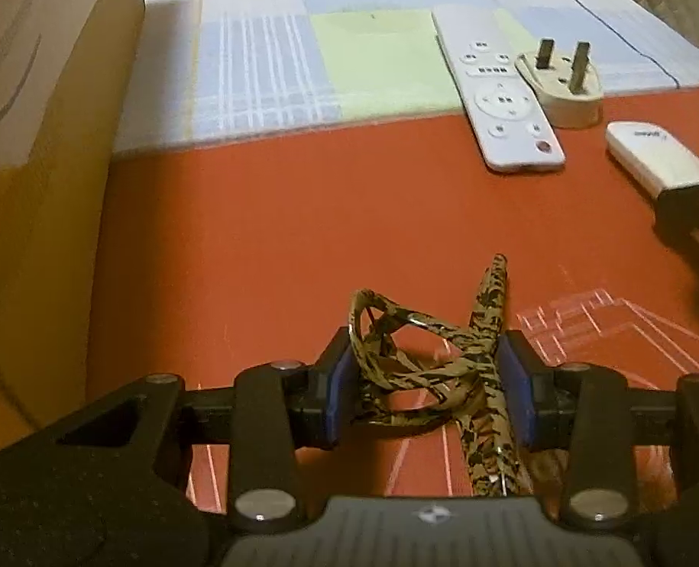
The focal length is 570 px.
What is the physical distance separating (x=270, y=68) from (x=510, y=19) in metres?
0.18

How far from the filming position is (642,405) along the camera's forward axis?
0.309 feet

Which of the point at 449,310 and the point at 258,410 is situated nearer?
the point at 258,410

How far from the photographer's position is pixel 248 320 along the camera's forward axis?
0.19 m

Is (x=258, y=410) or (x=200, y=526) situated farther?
(x=258, y=410)

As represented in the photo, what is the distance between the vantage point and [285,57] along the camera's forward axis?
0.32 metres

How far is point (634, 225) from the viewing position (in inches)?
8.92

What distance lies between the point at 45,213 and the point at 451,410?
13.0 cm

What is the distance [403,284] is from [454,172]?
2.80 inches

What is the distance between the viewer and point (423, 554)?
5.7 centimetres

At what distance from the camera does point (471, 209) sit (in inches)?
9.18

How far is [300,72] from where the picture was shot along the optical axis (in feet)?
1.00

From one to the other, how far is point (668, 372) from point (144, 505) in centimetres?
17.6

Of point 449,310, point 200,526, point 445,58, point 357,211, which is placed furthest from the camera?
point 445,58

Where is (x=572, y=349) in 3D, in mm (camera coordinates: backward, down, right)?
(-186, 24, 76)

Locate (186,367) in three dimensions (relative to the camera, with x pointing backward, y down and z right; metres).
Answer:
(-0.181, 0.028, -0.054)

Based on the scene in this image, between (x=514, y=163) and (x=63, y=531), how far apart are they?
231 mm

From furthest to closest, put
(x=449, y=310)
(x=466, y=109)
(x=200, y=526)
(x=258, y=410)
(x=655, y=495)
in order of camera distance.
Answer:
1. (x=466, y=109)
2. (x=449, y=310)
3. (x=655, y=495)
4. (x=258, y=410)
5. (x=200, y=526)

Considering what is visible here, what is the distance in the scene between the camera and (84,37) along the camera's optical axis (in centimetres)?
20.0

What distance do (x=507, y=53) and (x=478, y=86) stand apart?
0.04 m

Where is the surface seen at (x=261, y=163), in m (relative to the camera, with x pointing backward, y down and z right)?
(-0.251, -0.053, -0.040)

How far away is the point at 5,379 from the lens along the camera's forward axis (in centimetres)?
11.2

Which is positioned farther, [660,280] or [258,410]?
[660,280]
